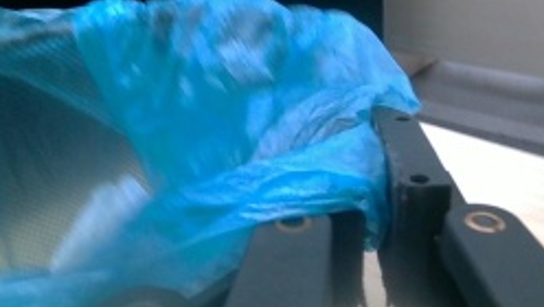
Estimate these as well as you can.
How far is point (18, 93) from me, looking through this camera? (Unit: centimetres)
About 12.1 cm.
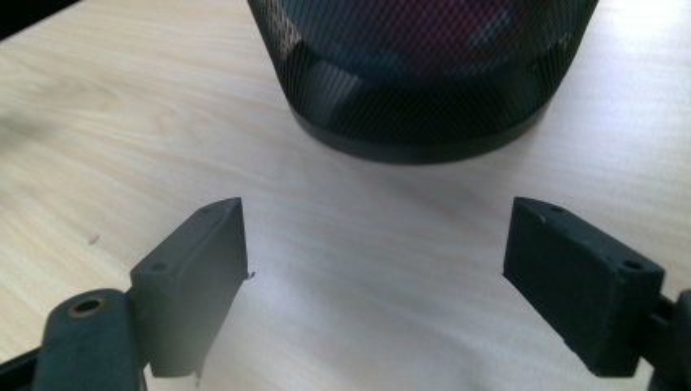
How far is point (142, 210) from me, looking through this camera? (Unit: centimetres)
About 21.8 cm.
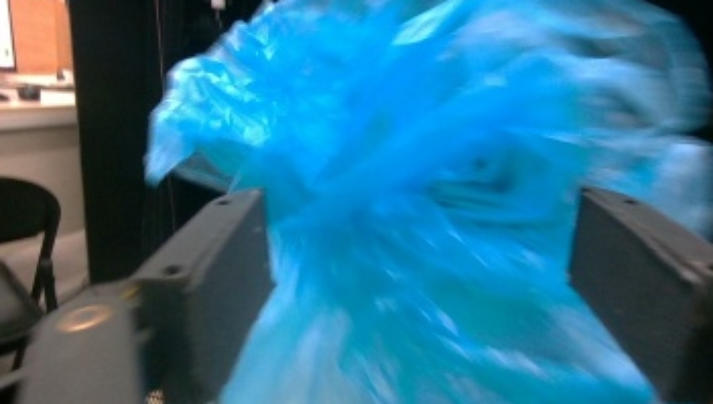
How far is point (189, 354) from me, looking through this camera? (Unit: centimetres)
About 7.1 cm.
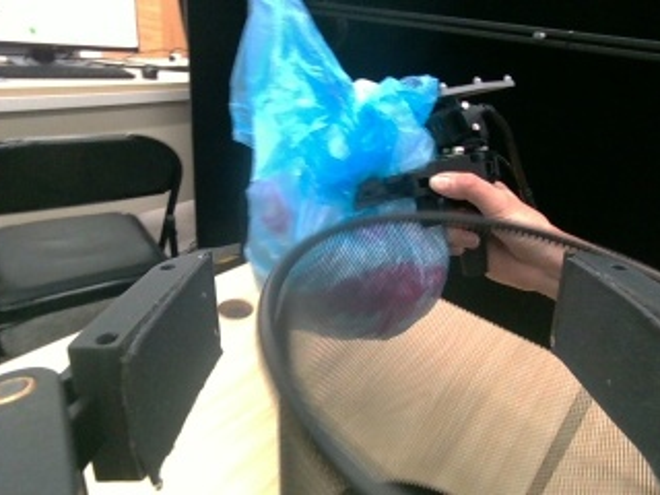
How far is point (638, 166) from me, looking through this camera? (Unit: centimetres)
About 100.8 cm.
